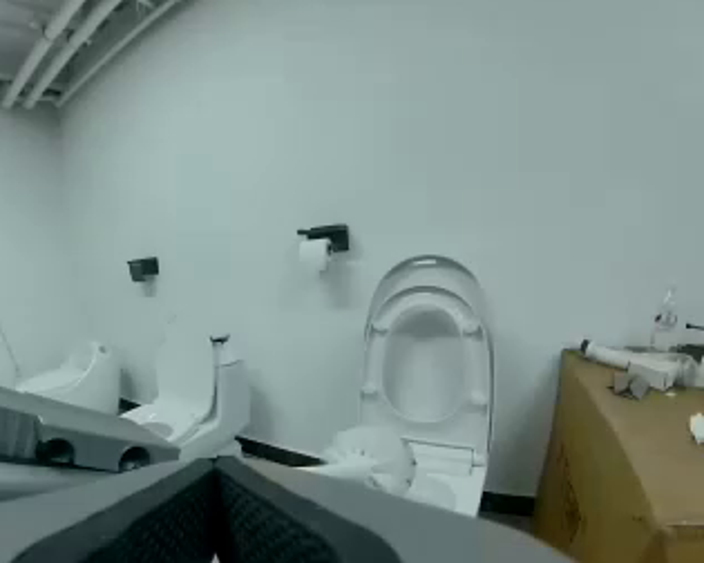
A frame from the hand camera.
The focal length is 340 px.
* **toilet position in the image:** <425, 376>
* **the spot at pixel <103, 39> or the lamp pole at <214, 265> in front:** Not found.
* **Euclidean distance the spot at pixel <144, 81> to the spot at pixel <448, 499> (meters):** 2.43
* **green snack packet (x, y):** Green snack packet not visible.
